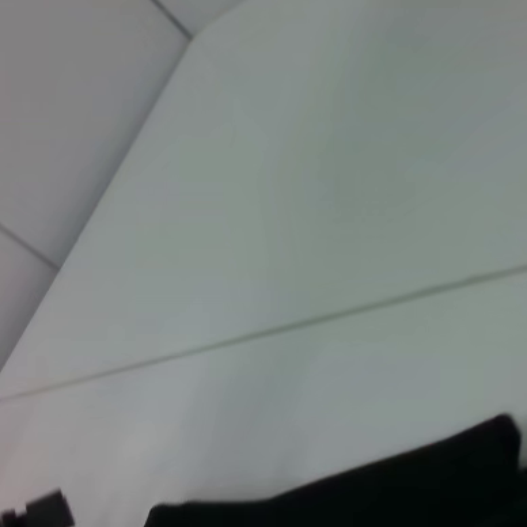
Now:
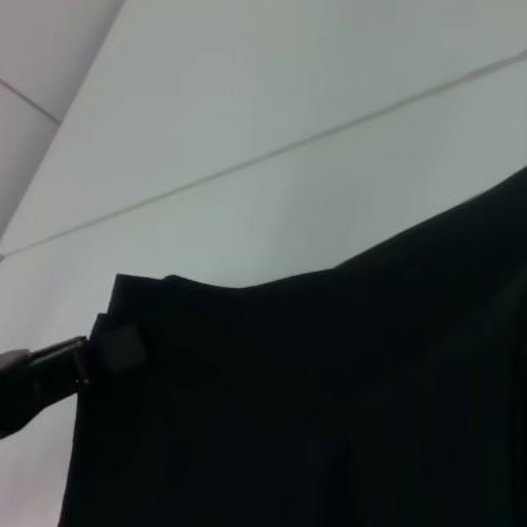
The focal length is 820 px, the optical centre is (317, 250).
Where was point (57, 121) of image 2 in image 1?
[56, 266]
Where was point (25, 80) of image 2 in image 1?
[28, 228]
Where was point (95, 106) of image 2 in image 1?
[93, 260]
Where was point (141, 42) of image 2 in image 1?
[142, 203]
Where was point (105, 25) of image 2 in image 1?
[108, 176]
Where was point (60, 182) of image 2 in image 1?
[53, 334]
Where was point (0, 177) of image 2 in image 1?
out of view
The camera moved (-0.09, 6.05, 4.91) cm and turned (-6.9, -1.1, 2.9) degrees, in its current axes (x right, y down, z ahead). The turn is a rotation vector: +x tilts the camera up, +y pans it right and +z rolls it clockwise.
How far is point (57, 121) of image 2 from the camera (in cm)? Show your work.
Same point in image 1: (56, 266)
Lens distortion: small
Corrected for the turn = (56, 266) rotated by (6.9, 1.1, -2.9) degrees = (71, 180)
Shift in y = 180 - 121 = 59 px
Pixels from centre = 180 - 250 = -70 px
Depth = (focal length * move down - pixels from centre * move ahead) / shift = (820 * 6.05 - (-70) * 4.91) / 59 = (4961 - (-343.7)) / 59 = 5304.7 / 59 = 89.9 cm
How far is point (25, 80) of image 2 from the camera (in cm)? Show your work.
Same point in image 1: (28, 228)
Lens distortion: small
Corrected for the turn = (28, 228) rotated by (6.9, 1.1, -2.9) degrees = (40, 143)
Shift in y = 143 - 80 = 63 px
Pixels from centre = 143 - 250 = -107 px
Depth = (focal length * move down - pixels from centre * move ahead) / shift = (820 * 6.05 - (-107) * 4.91) / 63 = (4961 - (-525.37)) / 63 = 5486.37 / 63 = 87.1 cm
